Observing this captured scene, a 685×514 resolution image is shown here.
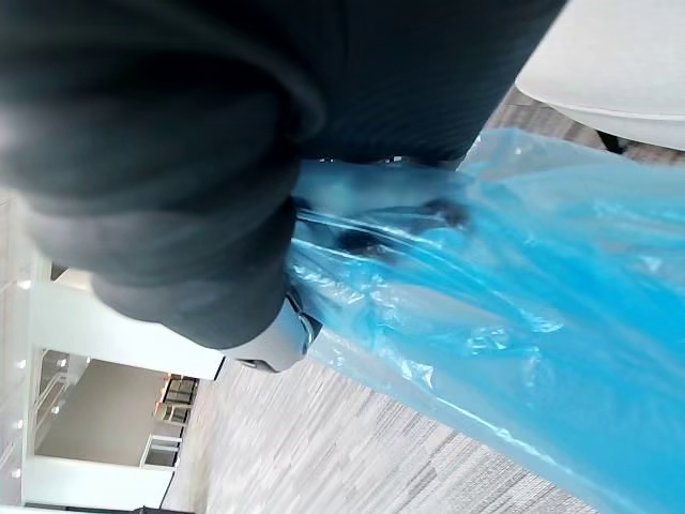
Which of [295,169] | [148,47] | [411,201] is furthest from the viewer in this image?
[411,201]

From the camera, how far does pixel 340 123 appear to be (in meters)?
0.061

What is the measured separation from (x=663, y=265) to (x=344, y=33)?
13.5 cm

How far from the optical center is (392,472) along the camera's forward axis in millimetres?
1006

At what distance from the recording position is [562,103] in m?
0.483

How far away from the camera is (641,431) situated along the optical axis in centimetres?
10.6

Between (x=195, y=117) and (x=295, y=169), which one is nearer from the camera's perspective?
(x=195, y=117)

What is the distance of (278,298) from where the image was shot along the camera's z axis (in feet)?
0.299

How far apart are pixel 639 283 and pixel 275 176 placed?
0.423 ft

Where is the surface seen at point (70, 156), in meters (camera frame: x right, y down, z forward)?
(-0.033, -0.014, 0.041)

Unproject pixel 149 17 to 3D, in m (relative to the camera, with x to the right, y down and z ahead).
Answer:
(-0.018, -0.025, 0.032)

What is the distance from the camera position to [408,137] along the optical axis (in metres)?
0.071

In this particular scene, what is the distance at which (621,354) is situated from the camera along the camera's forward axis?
110 millimetres

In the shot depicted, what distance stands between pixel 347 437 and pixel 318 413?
0.318 meters

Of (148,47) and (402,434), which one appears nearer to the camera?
(148,47)

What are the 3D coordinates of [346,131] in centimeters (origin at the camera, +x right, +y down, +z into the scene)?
(0.3, -2.8, 6.4)

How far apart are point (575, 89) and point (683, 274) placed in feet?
1.511

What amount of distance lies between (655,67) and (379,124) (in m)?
0.459

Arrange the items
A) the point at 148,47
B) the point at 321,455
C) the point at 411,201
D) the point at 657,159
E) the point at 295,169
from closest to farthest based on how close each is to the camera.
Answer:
the point at 148,47, the point at 295,169, the point at 411,201, the point at 657,159, the point at 321,455

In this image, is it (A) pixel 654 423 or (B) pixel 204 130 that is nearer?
(B) pixel 204 130

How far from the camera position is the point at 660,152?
61.9 cm

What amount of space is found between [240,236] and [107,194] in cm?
2.2

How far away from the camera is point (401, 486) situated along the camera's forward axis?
0.957m
